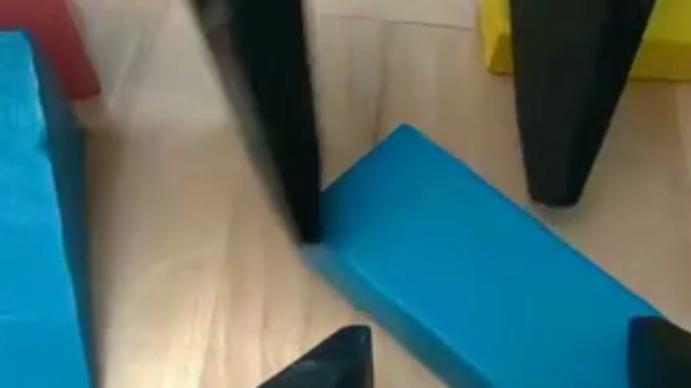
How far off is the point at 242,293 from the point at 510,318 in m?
0.048

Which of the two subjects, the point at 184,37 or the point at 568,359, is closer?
the point at 568,359

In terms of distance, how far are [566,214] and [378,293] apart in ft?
0.148

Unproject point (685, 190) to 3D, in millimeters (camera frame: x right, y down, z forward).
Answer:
(71, -1, 138)

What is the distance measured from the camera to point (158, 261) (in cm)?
12.8

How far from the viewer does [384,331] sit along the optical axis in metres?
0.121

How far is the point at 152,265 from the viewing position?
0.128 meters

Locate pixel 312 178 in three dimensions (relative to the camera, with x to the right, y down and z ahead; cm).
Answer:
(-0.5, -0.2, 11.7)

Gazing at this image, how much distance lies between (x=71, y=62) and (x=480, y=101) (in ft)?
0.269

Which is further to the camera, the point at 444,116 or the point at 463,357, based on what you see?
the point at 444,116

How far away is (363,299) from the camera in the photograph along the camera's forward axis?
0.394 feet

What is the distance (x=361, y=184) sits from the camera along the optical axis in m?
0.128

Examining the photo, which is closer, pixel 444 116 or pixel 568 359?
pixel 568 359

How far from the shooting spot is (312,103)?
11.4cm

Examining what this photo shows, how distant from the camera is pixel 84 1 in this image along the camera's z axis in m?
0.161

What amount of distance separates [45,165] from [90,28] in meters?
0.049

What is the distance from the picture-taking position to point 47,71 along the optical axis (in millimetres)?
129
